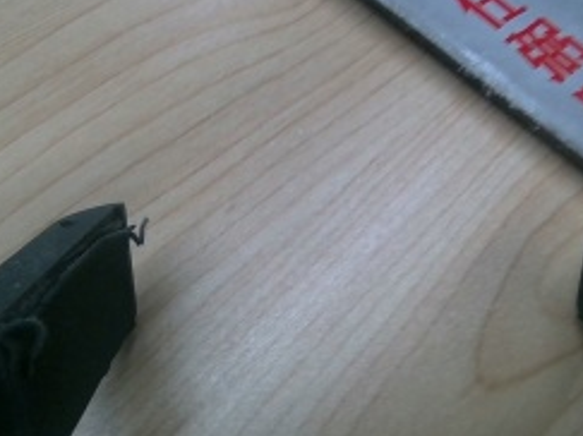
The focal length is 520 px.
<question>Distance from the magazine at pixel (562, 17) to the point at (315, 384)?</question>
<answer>11.0cm</answer>
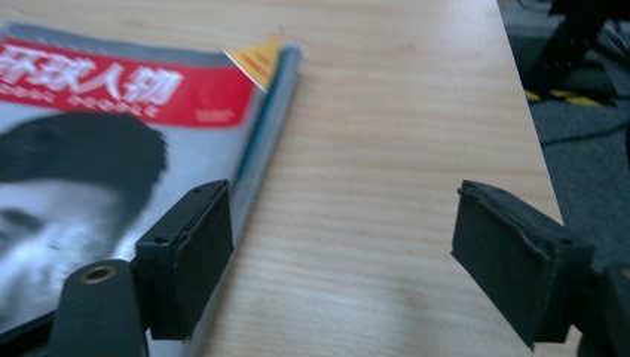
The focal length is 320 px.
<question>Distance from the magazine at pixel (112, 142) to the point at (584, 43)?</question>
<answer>133.7cm</answer>
